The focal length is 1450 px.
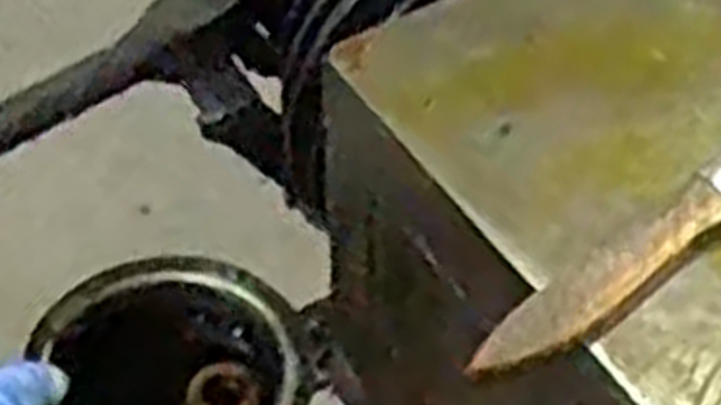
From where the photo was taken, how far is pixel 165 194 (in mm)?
1850

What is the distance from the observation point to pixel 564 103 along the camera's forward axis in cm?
45.2

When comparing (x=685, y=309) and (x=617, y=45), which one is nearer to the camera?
(x=685, y=309)

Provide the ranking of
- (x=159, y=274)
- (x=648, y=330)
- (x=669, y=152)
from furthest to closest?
(x=159, y=274), (x=669, y=152), (x=648, y=330)

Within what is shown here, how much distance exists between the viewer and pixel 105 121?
1.755m

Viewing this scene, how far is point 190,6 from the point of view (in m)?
0.572

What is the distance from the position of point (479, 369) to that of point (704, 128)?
0.121 metres

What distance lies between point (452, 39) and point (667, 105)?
7.2 centimetres

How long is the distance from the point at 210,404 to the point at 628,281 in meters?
0.353

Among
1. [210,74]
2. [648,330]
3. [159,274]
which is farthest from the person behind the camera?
[159,274]

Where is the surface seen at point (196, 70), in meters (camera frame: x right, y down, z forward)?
(-0.066, -0.053, 0.580)

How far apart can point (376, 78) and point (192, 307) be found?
11.23 inches

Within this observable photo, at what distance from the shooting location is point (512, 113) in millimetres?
448

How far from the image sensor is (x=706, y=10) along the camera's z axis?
1.562 ft

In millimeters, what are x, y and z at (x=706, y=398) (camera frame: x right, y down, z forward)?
(87, 49, 376)

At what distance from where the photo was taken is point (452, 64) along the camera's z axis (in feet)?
1.527

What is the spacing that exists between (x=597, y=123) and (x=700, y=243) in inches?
2.34

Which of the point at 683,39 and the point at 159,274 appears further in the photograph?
the point at 159,274

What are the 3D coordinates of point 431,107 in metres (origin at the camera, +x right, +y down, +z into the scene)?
(0.022, -0.029, 0.453)

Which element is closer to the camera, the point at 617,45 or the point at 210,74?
the point at 617,45

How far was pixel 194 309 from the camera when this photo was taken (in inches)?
27.99

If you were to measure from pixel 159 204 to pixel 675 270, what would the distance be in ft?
4.884

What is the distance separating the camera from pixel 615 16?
475mm
